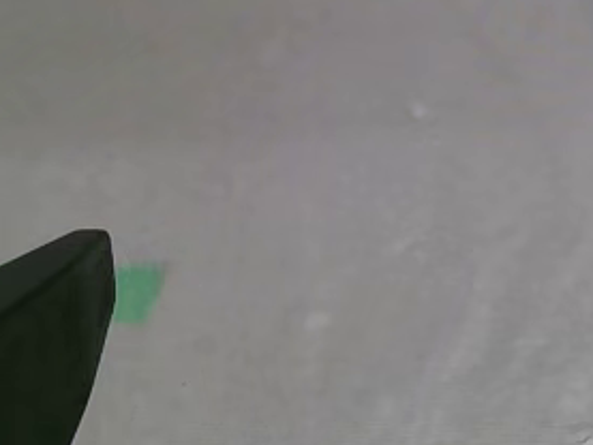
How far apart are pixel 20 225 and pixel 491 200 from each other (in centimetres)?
16.4

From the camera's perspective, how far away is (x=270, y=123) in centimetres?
29.5

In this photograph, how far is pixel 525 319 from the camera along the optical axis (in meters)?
0.28

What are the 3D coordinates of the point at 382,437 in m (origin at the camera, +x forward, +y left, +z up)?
(0.276, -0.028, -0.069)

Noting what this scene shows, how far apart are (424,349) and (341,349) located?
2.8 cm

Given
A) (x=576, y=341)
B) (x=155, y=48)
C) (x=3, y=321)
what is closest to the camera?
(x=3, y=321)

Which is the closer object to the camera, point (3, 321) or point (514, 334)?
point (3, 321)

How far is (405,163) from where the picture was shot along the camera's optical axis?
28.9 centimetres

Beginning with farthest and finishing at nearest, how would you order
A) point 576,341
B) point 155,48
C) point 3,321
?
1. point 155,48
2. point 576,341
3. point 3,321

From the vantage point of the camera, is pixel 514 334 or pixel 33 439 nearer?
pixel 33 439

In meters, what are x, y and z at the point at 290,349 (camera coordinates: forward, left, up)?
(0.282, 0.002, -0.042)

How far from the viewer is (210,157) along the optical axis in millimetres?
294

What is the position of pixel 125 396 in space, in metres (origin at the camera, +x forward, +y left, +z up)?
(0.283, 0.055, -0.056)

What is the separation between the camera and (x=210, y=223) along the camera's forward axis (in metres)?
0.29

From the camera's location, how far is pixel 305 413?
27.9 cm

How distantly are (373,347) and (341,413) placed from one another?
0.077 ft

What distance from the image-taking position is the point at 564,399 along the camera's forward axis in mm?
274

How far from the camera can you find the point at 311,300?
0.933ft

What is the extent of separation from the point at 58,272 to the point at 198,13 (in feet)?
0.74

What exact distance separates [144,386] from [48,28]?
0.13 metres

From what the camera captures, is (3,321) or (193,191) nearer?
(3,321)

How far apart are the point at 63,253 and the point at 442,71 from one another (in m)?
0.22

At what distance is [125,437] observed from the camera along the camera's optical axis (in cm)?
28.1
